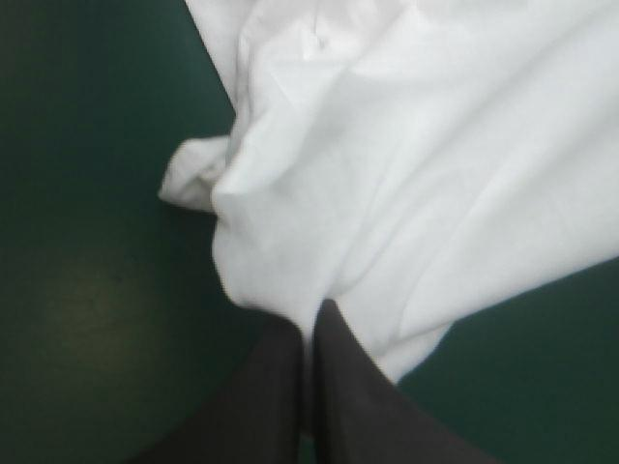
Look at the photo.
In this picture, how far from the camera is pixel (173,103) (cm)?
23.8 cm

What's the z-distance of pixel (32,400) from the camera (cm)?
24.1 cm

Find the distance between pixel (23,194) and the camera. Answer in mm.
236 mm

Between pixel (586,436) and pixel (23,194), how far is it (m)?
0.318 m

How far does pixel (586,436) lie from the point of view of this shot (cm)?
26.0 cm

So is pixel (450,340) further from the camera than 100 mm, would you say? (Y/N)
Y

